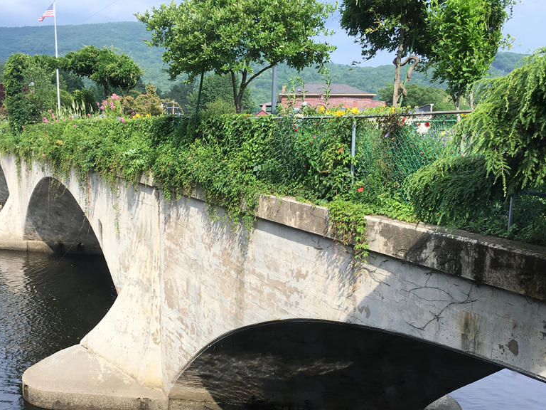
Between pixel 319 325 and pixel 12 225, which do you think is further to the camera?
pixel 12 225

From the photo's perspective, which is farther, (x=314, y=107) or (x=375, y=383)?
(x=375, y=383)

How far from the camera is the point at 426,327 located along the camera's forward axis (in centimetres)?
422

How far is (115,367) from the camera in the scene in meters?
9.75

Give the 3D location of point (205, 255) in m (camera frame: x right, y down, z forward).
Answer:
(-1.04, 0.78, 7.55)

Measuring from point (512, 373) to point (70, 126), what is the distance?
13382 millimetres

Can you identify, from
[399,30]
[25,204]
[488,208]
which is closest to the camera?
[488,208]

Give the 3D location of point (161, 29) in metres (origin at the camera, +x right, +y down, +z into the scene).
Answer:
(-1.86, -2.93, 8.22)

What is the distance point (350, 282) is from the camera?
4917 millimetres

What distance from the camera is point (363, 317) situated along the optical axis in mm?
4837

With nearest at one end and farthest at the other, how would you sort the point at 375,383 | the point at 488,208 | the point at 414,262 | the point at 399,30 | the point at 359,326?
the point at 488,208
the point at 414,262
the point at 359,326
the point at 375,383
the point at 399,30

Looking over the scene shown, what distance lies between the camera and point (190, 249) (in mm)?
8019

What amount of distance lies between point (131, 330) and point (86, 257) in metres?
11.2

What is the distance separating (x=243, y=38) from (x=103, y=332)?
660 centimetres

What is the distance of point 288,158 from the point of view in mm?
6041

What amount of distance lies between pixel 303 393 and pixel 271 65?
6108 mm

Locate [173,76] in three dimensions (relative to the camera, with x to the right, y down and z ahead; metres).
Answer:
(-1.70, -2.20, 8.45)

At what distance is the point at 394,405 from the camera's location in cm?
935

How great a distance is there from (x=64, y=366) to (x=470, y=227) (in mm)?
8709

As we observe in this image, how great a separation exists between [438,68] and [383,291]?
5875 millimetres

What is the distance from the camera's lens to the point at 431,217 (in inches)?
164

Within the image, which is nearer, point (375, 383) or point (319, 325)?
point (319, 325)

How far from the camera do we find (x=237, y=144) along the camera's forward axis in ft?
22.7
